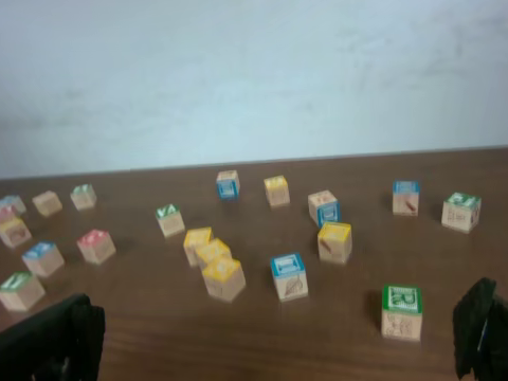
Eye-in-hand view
If the partly cropped yellow block at pixel x=334, y=236 were pulled directly toward the cube at pixel x=461, y=206, would it move to the left or right in the image?
1: left
2: right
-> 2: right
In standard pixel coordinates, does the partly cropped yellow block at pixel x=334, y=236 have a larger x-coordinate than the cube at pixel x=461, y=206?
1: yes
2: no
-> 2: no
